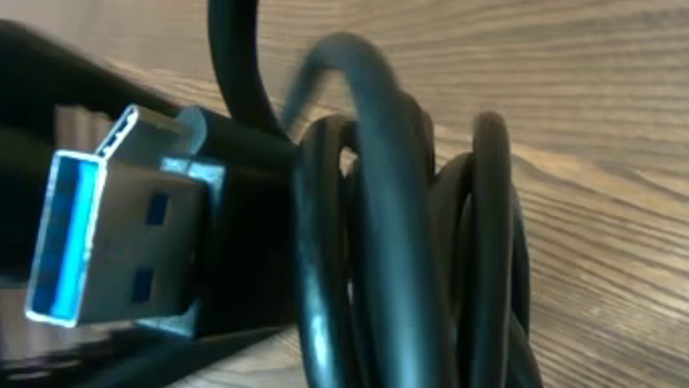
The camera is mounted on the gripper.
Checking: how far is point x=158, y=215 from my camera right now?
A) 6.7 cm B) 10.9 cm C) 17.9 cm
B)

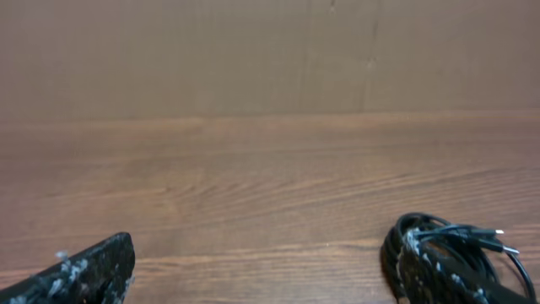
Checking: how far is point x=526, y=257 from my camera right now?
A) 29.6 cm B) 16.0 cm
A)

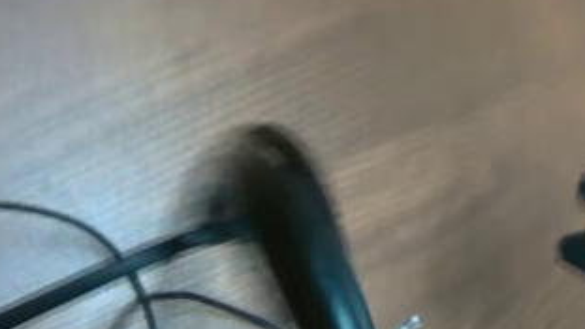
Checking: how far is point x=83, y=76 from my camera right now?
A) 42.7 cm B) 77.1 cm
A)

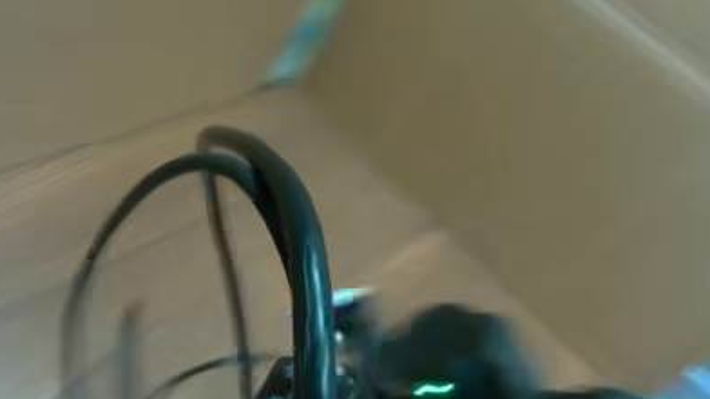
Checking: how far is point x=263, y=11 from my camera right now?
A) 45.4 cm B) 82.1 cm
B)

